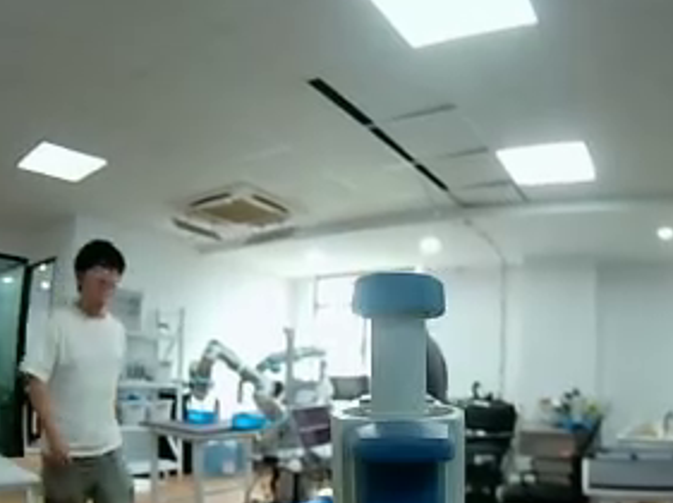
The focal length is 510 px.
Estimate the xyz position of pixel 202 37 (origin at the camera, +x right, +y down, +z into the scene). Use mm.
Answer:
(-653, -1046, 2242)

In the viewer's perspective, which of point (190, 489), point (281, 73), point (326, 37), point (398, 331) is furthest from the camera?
point (190, 489)

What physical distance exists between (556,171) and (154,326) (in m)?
4.036

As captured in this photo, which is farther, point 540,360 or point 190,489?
point 540,360

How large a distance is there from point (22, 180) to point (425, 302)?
4598 mm

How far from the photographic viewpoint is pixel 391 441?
0.079 metres

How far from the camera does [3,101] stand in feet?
8.398

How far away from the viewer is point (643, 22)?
1.785 m

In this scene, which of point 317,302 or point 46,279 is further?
point 317,302

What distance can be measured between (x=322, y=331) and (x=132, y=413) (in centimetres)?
278.8

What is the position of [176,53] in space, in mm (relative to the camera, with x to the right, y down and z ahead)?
(-816, -1019, 2356)

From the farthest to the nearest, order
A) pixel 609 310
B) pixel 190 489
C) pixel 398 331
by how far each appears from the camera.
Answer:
pixel 609 310 > pixel 190 489 > pixel 398 331

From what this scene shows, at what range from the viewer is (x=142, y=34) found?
7.169 feet

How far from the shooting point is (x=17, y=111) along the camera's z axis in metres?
2.696

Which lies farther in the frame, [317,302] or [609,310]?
[317,302]

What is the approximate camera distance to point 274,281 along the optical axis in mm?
6644

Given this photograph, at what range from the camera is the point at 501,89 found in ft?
8.366

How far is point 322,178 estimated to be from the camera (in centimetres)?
391.5

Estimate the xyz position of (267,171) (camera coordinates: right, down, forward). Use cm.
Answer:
(-52.7, -61.4, 381.0)

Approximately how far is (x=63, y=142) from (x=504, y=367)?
15.517ft

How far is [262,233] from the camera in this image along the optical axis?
5.326 metres

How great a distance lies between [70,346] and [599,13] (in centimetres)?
251.7

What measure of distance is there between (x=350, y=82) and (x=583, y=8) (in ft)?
4.092
